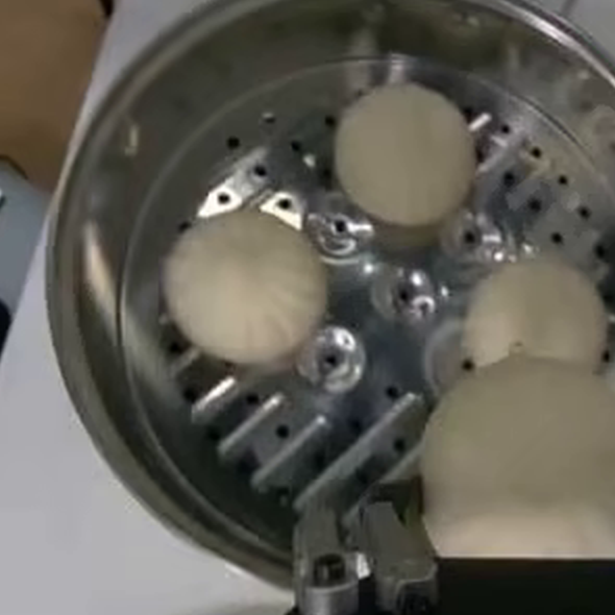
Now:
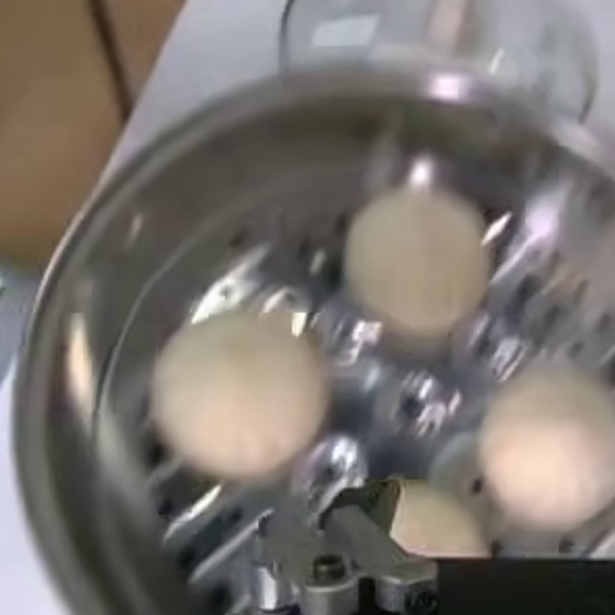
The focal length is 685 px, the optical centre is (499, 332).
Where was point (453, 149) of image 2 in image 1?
[435, 41]
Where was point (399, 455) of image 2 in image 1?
[394, 342]
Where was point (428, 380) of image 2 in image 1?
[417, 274]
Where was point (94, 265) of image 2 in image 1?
[102, 174]
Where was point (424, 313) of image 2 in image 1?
[411, 211]
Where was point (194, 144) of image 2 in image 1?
[182, 53]
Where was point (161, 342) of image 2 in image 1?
[169, 245]
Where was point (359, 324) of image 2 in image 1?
[351, 222]
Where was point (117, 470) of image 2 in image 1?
[144, 364]
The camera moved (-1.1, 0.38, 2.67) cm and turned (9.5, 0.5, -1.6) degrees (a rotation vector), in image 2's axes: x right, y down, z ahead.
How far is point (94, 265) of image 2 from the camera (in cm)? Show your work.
Same point in image 1: (102, 174)
Lens distortion: small
Without the rotation = (102, 174) rotated by (-9.5, -0.5, 1.6) degrees = (107, 279)
Parallax in y = 279 - 265 = 14 px
Pixels from centre = 279 - 332 = -53 px
Depth = (focal length × move down - pixels from centre × move ahead) / parallax = (685 × 0.38 - (-53) × 2.67) / 14 = (260.3 - (-141.51)) / 14 = 401.81 / 14 = 28.7 cm
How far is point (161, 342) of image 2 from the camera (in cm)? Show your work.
Same point in image 1: (169, 245)
Lens distortion: small
Without the rotation = (169, 245) rotated by (-9.5, -0.5, 1.6) degrees = (165, 350)
Parallax in y = 350 - 342 = 8 px, too small to triangulate
Depth by eye ≈ 32.8 cm
